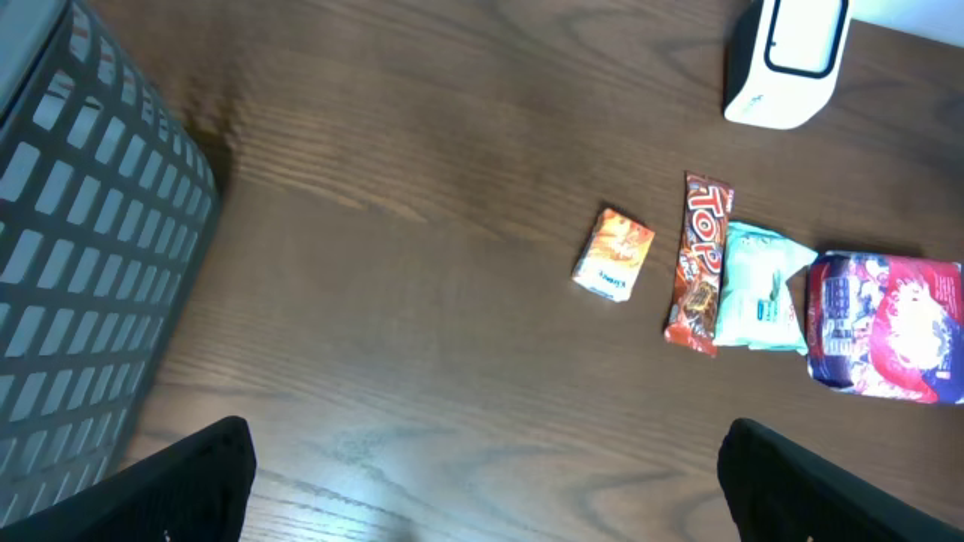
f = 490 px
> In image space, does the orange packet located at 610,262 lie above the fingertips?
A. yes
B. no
A. yes
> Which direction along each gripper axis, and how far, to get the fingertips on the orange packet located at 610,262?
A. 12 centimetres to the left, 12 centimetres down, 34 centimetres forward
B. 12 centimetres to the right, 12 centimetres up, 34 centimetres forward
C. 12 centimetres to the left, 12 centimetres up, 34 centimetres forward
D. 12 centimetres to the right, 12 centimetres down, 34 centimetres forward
D. 12 centimetres to the right, 12 centimetres down, 34 centimetres forward
